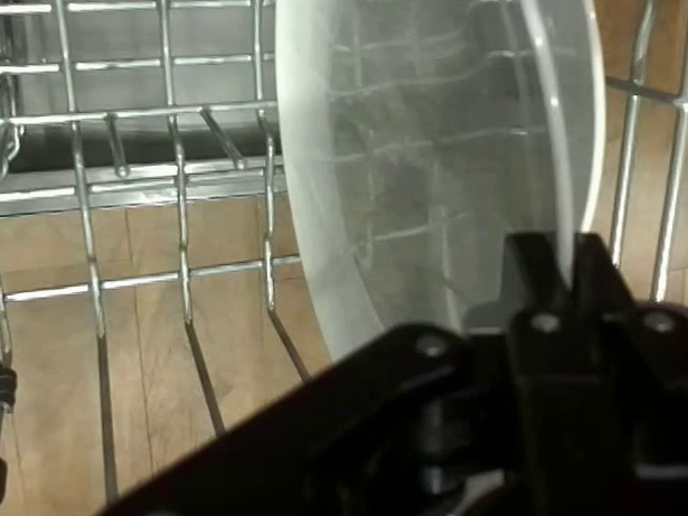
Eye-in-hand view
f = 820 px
**Question:** In the actual world, pixel <578, 462> is how far from the rack at <681, 101> in inches? Digits only.
**Answer:** 8.7

**Question:** Compute the norm of the vector from pixel <293, 294> to pixel <50, 508>. Measure in inches. Digits only.
**Answer:** 16.6

**Question:** quick q: the rack at <681, 101> farther from cam than pixel <50, 508>? Reply YES or NO.
**Answer:** NO

**Question:** please estimate depth for pixel <581, 331>
Measure in inches. Digits only.
**Answer:** 4.8

**Question:** What distance is pixel <293, 294> from the camera at in inches? Digits only.
**Answer:** 43.8

**Question:** Is pixel <262, 348> nearer to the camera than pixel <578, 462>, or the other way round?
**Answer:** pixel <578, 462>

